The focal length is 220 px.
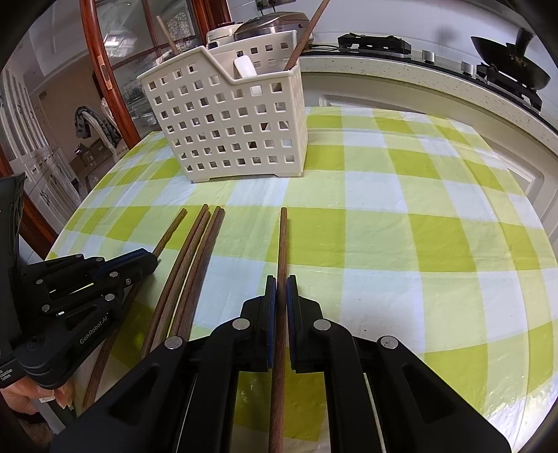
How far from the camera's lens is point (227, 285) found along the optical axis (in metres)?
0.148

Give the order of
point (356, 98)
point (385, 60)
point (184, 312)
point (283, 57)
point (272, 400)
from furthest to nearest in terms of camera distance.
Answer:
1. point (356, 98)
2. point (385, 60)
3. point (283, 57)
4. point (184, 312)
5. point (272, 400)

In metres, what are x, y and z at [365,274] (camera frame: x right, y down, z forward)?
(0.057, 0.030, 0.136)

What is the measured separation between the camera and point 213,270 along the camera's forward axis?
0.519ft

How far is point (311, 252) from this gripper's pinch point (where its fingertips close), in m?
0.039

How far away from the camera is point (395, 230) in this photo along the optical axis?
6.05 inches

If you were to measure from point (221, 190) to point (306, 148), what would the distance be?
4.57 inches

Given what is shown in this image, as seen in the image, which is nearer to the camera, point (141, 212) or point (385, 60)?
point (141, 212)

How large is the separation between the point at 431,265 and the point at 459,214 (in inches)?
2.88

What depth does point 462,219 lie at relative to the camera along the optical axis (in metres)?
0.145

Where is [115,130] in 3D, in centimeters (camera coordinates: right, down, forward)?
(-183.3, -111.7, 167.8)

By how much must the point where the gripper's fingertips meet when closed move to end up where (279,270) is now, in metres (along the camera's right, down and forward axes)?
(-0.002, -0.009, 0.016)

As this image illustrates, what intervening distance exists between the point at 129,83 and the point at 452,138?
12.577ft

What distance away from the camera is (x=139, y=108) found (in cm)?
170.3

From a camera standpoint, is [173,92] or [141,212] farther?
[141,212]

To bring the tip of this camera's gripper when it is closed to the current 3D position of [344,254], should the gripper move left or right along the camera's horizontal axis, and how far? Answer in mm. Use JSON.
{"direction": "right", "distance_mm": 45}

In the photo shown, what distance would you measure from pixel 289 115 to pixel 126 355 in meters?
0.239

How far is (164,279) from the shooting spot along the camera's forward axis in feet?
0.522

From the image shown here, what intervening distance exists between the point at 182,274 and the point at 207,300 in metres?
0.034

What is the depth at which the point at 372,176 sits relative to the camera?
7.89 inches

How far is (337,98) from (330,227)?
0.440 m

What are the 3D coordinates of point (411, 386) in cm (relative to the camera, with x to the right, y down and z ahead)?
(4.2, 5.1, 4.6)

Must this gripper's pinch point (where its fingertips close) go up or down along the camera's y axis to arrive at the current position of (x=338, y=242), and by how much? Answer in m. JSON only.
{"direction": "up", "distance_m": 0.028}

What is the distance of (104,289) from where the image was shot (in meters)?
0.104

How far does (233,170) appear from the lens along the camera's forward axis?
8.72 inches

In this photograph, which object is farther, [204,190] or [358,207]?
[204,190]

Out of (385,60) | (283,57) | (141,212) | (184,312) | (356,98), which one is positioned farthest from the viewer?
(356,98)
